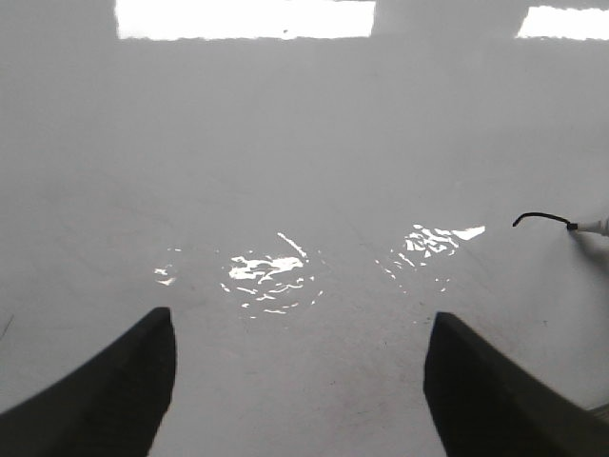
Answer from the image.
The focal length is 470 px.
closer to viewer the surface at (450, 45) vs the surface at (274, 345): surface at (274, 345)
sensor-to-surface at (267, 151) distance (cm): 27
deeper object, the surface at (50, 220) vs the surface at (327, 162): surface at (327, 162)
